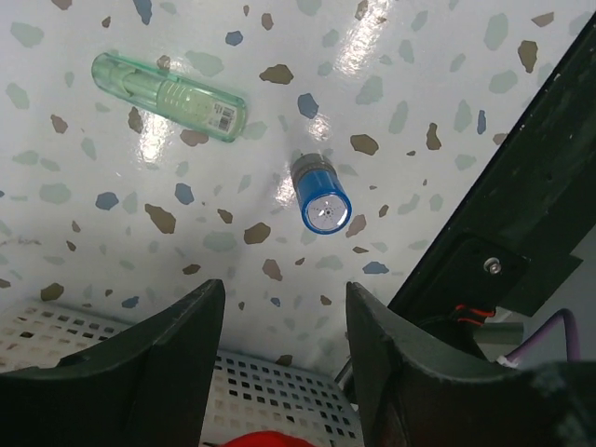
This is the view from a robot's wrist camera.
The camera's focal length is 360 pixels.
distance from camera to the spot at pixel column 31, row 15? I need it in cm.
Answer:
18.8 centimetres
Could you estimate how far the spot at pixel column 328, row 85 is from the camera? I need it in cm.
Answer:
22.1 centimetres
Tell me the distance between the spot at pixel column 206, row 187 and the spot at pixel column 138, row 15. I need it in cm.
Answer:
10.4 centimetres
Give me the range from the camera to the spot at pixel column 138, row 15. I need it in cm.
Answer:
19.3 centimetres
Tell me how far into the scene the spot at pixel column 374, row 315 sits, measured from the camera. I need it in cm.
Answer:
10.2 centimetres
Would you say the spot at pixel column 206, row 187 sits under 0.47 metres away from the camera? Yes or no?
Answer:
yes
